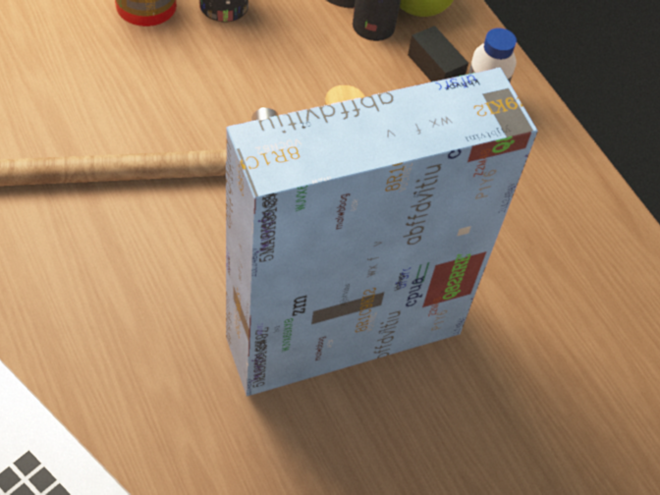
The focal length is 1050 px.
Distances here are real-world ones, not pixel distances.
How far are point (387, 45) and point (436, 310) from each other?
369 mm

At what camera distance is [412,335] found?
90.3 cm

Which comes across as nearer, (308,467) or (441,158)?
(441,158)

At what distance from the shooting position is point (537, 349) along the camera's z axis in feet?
3.070

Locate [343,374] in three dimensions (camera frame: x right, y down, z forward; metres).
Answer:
(0.011, 0.110, 0.906)

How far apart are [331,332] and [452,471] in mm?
155

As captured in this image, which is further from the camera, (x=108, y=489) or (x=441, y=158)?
(x=108, y=489)

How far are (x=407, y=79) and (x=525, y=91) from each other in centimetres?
12.7

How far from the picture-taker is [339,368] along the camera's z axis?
90.6cm

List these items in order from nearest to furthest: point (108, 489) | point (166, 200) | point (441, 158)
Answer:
1. point (441, 158)
2. point (108, 489)
3. point (166, 200)

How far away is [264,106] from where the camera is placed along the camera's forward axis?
41.98 inches

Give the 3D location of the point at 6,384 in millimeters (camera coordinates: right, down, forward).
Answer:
(-264, 112, 862)

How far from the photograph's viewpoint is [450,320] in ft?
2.970

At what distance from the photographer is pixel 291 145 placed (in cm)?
67.7

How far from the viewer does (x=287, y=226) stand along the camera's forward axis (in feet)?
2.267

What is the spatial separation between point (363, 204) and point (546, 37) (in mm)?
1519

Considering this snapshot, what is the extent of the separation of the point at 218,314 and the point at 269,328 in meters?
0.138

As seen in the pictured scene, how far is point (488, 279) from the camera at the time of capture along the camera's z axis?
0.973 m

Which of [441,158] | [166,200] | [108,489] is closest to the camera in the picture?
[441,158]

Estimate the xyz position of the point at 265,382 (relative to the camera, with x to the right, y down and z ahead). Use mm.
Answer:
(-54, 113, 877)

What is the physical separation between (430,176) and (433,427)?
0.272 meters

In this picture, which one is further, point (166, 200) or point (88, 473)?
point (166, 200)

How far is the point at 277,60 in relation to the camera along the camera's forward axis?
1103mm
